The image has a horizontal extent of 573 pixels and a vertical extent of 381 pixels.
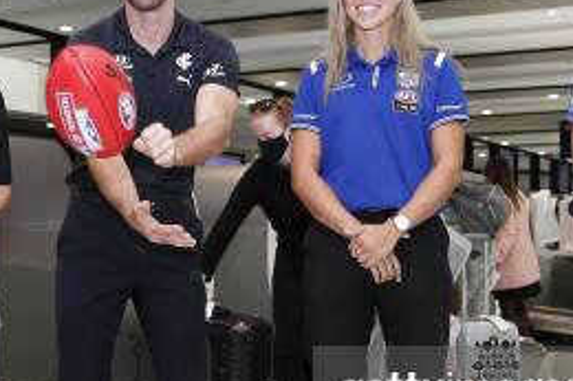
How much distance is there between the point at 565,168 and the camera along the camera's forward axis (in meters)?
28.0

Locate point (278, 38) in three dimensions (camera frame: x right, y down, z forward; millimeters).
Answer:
(-116, -2078, 15909)

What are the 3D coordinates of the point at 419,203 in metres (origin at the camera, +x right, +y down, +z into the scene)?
(0.31, 0.03, 2.73)

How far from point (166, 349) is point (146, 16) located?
2.73ft

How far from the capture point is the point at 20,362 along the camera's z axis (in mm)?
4502

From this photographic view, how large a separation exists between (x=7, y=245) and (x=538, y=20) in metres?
11.6

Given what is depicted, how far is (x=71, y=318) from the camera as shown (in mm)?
2810

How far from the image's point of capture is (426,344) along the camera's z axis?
2764 mm

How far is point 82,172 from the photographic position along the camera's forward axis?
2.81 m

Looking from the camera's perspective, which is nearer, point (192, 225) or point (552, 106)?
point (192, 225)

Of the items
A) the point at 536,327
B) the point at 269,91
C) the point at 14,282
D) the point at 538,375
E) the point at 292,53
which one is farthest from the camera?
the point at 269,91

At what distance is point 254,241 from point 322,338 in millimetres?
2985

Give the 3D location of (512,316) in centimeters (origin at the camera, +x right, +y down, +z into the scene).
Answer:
(169, 95, 874)

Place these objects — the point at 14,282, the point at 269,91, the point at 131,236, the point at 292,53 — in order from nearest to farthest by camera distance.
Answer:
the point at 131,236 → the point at 14,282 → the point at 292,53 → the point at 269,91

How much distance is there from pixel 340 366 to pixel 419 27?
87 centimetres

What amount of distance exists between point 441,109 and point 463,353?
119 inches

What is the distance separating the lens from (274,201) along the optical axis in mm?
4796

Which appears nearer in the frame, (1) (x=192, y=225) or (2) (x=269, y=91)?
(1) (x=192, y=225)

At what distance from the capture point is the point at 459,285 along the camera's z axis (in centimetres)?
609

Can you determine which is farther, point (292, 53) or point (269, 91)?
point (269, 91)

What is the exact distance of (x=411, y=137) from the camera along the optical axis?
2.82 meters

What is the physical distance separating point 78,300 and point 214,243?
1894mm

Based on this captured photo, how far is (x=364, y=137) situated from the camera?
2816 millimetres
